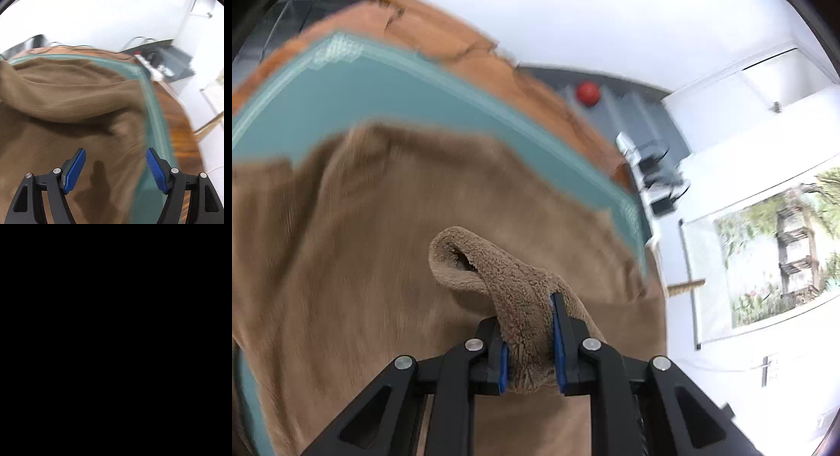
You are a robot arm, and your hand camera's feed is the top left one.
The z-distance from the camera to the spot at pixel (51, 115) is 16 centimetres.
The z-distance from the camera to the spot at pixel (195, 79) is 99 centimetres.
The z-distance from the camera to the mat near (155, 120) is 24 centimetres.
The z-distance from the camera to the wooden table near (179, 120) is 27 centimetres.
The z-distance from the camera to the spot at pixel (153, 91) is 33 centimetres.
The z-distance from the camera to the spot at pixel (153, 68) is 42 centimetres.
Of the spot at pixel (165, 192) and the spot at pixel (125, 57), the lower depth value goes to the spot at pixel (165, 192).
